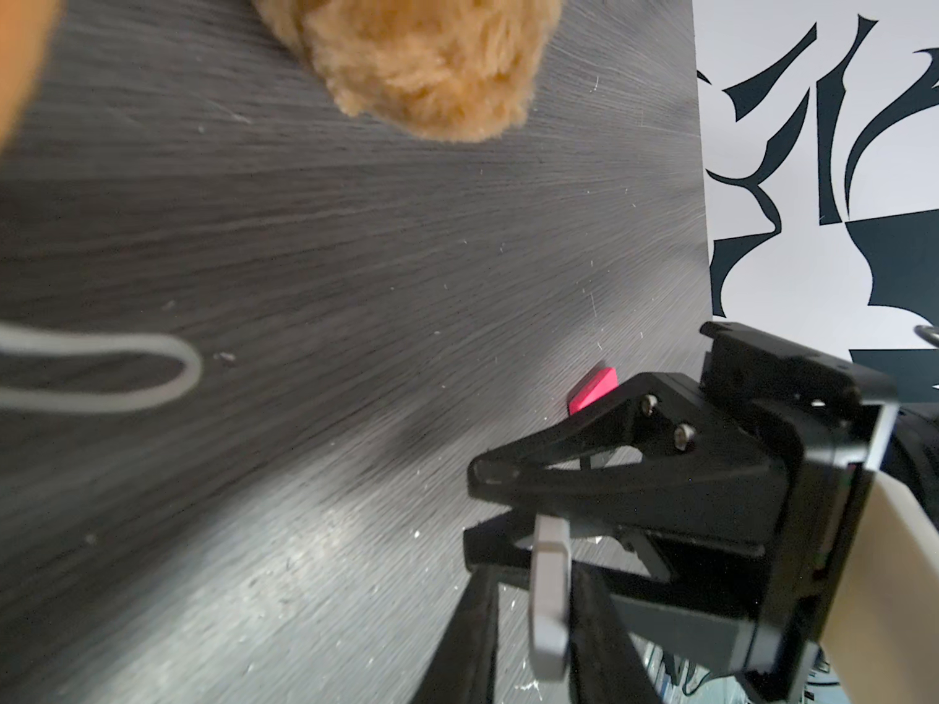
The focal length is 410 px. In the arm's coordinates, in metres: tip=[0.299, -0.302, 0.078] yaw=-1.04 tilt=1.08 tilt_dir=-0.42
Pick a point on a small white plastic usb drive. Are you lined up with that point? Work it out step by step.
Small white plastic usb drive: pixel (548, 598)
Where the gripper would land if it went straight down: (361, 539)
Error right in the image ≈ -0.008 m, after correcting for the viewing angle (in raw pixels, the point is right of the landing spot)
Error up in the image ≈ 0.004 m
Image right, in the arm's axes = (cos(yaw), sin(yaw)) = (cos(-1.04), sin(-1.04)) = (0.506, -0.862)
Image up, in the arm's axes = (-sin(yaw), cos(yaw)) = (0.862, 0.506)
Move = error right * image right + error up * image up = -0.008 * (0.506, -0.862) + 0.004 * (0.862, 0.506) = (-0.001, 0.009) m
Target = tip + move = (0.299, -0.302) + (-0.001, 0.009) = (0.298, -0.293) m
Distance to move = sqrt((-0.001)^2 + 0.009^2) = 0.009 m
Lined up (within 0.02 m)? 0.009 < 0.02, so yes
